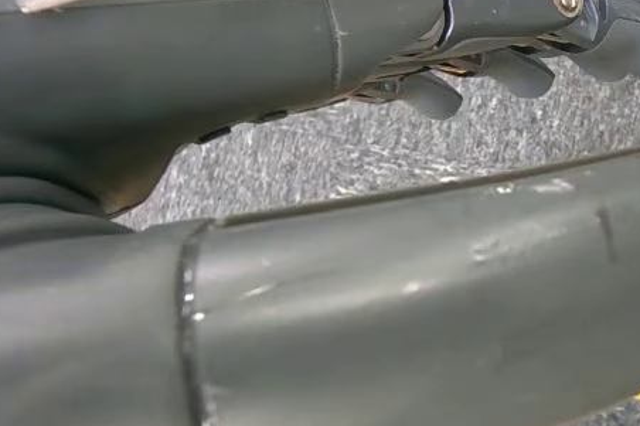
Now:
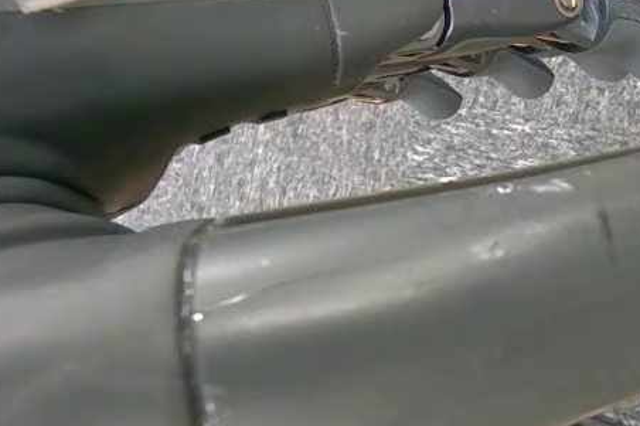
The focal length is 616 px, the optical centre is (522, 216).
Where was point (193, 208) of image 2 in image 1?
hidden
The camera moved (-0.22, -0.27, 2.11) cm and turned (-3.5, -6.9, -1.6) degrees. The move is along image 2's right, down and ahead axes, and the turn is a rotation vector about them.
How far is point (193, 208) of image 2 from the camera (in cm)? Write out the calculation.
In image 1: hidden, so can't triangulate
Depth by eye ~ 103.4 cm
